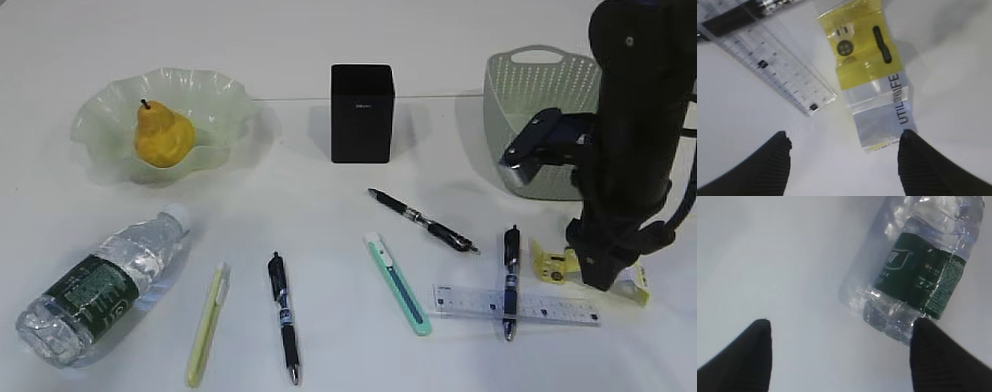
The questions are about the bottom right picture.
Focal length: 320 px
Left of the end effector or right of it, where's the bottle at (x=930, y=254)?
right
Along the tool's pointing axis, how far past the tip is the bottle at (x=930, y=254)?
about 135 mm
